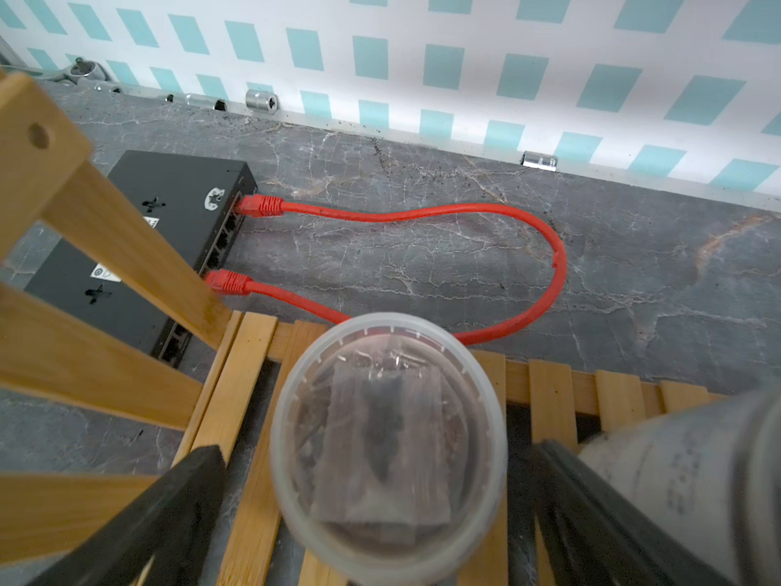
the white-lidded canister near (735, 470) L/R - right
